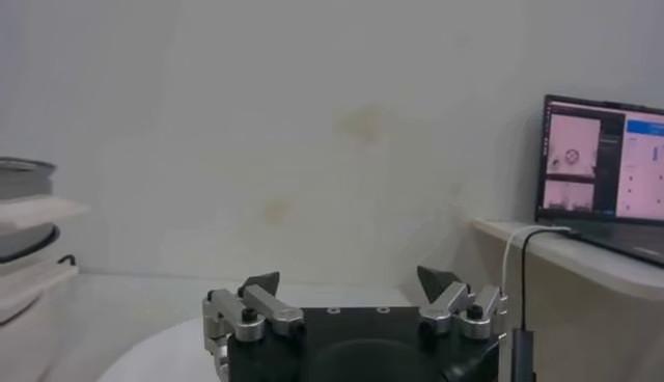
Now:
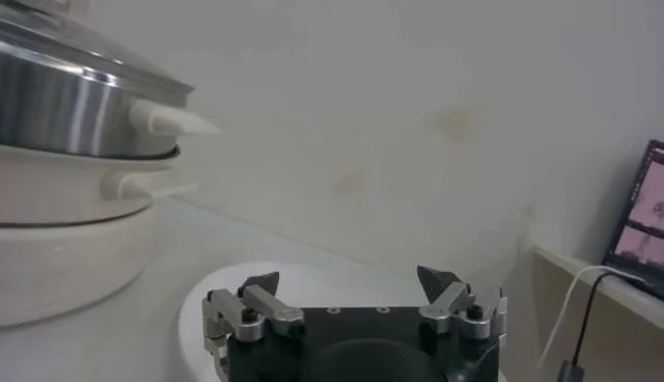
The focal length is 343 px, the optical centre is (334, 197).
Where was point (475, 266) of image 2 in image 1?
[422, 255]
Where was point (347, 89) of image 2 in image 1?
[248, 119]
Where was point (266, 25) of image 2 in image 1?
[149, 75]
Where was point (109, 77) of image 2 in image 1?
out of view
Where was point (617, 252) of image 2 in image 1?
[546, 206]
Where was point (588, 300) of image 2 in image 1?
[521, 262]
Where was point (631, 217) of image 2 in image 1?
[548, 170]
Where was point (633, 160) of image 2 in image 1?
[535, 118]
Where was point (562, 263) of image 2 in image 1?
[496, 231]
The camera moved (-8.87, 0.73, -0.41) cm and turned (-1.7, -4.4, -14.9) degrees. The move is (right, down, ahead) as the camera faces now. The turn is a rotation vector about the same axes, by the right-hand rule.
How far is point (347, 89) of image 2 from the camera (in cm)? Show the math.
Match in image 1: (248, 119)
Lens distortion: small
With the camera's turn undone = (248, 119) rotated by (1.7, 4.4, 14.9) degrees = (299, 93)
Disparity in x = 299 − 347 = -48 px
Pixels from centre = 299 − 334 = -35 px
Depth = (focal length × move right − pixels from centre × move ahead) ÷ disparity = (343 × (-8.87) − (-35) × (-0.41)) ÷ (-48) = (-3042.41 − 14.35) ÷ (-48) = -3056.76 ÷ (-48) = 63.7 cm
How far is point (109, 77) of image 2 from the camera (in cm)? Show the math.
Match in image 1: out of view, so can't triangulate
Depth by eye ≈ 24.9 cm
